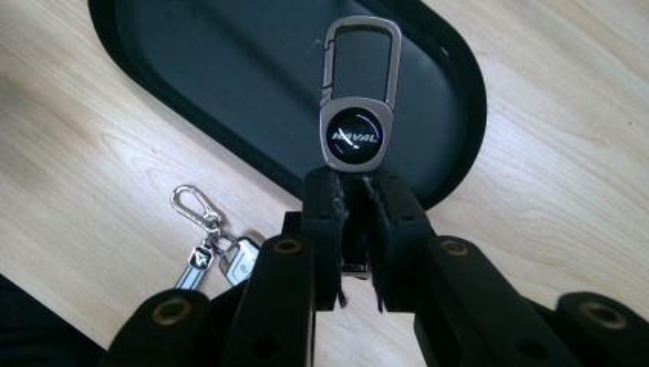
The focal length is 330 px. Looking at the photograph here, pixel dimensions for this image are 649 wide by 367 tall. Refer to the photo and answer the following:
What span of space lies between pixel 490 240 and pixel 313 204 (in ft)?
0.722

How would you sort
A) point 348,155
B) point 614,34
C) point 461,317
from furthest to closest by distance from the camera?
point 614,34, point 348,155, point 461,317

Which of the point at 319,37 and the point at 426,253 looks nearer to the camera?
the point at 426,253

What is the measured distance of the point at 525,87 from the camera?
0.250 meters

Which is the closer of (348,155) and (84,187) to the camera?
(348,155)

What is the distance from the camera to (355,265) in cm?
9.6

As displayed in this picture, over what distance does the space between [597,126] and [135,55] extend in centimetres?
35.6

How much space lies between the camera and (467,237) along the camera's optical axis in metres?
0.256

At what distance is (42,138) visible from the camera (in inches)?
10.19

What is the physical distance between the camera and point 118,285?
10.38 inches

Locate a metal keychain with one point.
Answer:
(357, 92)

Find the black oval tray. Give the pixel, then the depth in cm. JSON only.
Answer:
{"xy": [450, 98], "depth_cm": 25.2}

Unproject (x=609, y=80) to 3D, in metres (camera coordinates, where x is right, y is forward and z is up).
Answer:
(0.215, 0.248, 0.077)

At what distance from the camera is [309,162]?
0.257 meters

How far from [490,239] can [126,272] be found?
0.942 feet

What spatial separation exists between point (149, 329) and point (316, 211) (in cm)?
4.1

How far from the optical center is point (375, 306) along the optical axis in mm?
260

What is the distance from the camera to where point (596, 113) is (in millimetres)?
249

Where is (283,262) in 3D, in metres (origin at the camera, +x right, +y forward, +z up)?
(-0.008, 0.067, -0.016)
